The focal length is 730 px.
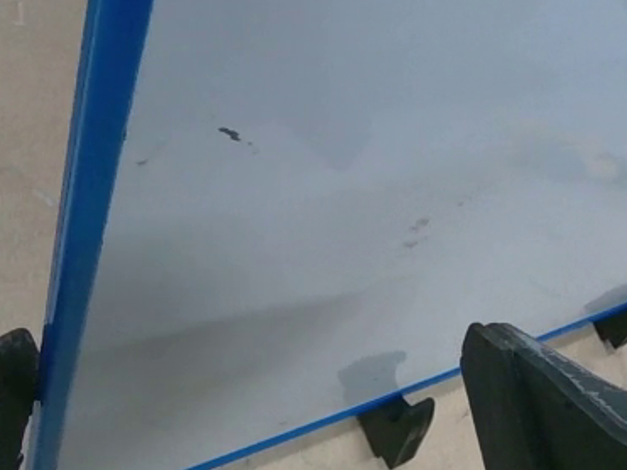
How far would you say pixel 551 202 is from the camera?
0.194 metres

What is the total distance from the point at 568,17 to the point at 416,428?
176 millimetres

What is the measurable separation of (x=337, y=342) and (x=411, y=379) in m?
0.081

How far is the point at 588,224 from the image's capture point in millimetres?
223

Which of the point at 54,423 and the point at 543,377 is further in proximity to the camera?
the point at 54,423

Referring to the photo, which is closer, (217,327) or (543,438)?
(543,438)

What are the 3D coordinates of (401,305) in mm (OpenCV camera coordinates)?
(24, 19, 199)

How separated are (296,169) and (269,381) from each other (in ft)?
0.291

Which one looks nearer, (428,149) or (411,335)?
(428,149)

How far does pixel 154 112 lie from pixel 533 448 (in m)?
0.075

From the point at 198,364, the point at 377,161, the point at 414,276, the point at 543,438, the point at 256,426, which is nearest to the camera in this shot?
the point at 543,438

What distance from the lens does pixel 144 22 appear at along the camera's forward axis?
83 mm

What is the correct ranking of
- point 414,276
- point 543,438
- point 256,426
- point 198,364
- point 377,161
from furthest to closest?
point 256,426 → point 414,276 → point 198,364 → point 377,161 → point 543,438

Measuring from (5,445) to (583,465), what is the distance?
0.094m

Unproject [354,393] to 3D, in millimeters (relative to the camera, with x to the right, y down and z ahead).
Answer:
(14, 53, 247)

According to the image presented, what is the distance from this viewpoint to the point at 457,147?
0.477ft

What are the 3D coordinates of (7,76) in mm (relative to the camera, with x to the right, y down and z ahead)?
(-109, -56, 254)

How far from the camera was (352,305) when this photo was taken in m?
0.181

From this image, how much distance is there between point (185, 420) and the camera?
18.8 centimetres

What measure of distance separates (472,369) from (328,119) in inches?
2.52

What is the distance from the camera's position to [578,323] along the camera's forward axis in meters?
0.336

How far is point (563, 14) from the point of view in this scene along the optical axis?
12.6 centimetres

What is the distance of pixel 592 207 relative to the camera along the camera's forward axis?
8.35 inches
